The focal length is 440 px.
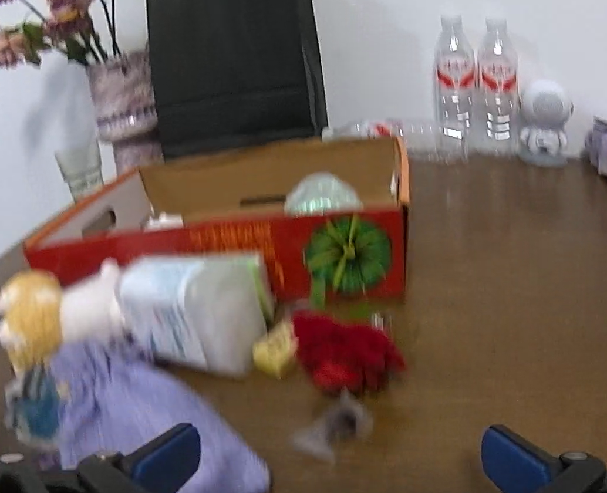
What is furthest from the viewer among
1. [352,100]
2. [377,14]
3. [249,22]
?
[352,100]

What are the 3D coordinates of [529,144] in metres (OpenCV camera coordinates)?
(0.354, -0.179, 0.624)

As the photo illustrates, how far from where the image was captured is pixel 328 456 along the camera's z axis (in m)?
0.194

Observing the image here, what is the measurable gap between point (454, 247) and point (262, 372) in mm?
212

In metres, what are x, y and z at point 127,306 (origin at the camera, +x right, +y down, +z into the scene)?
(-0.112, 0.034, 0.260)

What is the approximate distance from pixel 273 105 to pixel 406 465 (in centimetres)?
55.9

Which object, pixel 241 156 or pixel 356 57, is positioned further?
pixel 356 57

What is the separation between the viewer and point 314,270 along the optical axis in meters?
0.306

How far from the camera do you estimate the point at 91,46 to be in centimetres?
64.1

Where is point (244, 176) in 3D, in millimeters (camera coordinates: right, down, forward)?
(-72, -87, 528)

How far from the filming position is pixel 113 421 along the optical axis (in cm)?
20.2

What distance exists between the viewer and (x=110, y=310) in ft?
0.922

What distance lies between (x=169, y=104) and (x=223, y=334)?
0.542 metres

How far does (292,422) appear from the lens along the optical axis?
218 millimetres

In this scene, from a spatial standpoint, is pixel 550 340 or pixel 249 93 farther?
pixel 249 93

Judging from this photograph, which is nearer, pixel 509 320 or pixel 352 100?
pixel 509 320

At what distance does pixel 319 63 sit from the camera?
2.249 ft

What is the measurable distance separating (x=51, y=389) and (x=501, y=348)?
0.286m

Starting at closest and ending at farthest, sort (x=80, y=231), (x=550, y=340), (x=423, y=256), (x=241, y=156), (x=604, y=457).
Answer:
(x=604, y=457) < (x=550, y=340) < (x=423, y=256) < (x=80, y=231) < (x=241, y=156)

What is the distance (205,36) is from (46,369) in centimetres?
54.9

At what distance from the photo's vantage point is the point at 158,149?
2.485 feet

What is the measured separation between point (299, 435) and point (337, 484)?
0.122 feet

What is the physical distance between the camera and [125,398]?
0.213 m
